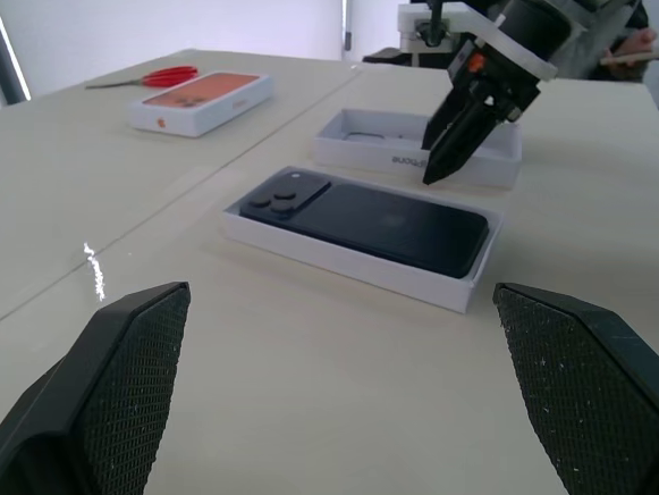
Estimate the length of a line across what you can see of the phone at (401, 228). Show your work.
True size ≈ 16.0 cm
Endpoints: (256, 190), (480, 249)
Apparent size = sqrt((480 - 256)^2 + (249 - 190)^2) = 232 px
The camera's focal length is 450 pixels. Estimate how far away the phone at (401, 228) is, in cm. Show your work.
Distance from the camera = focal length * true size / apparent size = 450 * 16.0 / 232 = 31.0 cm
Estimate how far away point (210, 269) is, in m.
0.290
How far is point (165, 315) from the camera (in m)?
0.088
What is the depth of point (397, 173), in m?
0.385
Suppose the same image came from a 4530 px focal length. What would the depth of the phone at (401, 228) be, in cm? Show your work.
Distance from the camera = focal length * true size / apparent size = 4530 * 16.0 / 232 = 312.4 cm
